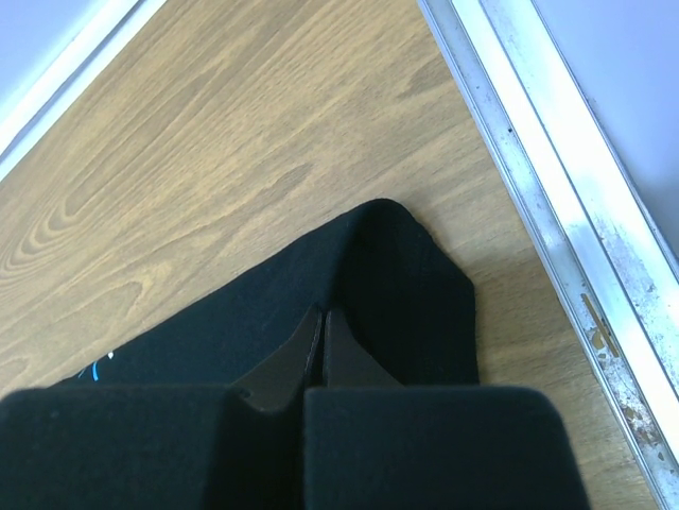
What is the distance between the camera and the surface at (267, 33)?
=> 20.0 centimetres or so.
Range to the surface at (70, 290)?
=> Looks like 28.7 centimetres.
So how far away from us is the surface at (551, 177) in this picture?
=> About 16.2 centimetres from the camera.
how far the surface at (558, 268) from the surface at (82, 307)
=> Looks like 28.8 centimetres.
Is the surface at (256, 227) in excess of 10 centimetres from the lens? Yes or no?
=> yes
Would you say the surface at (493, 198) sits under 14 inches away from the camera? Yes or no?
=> yes
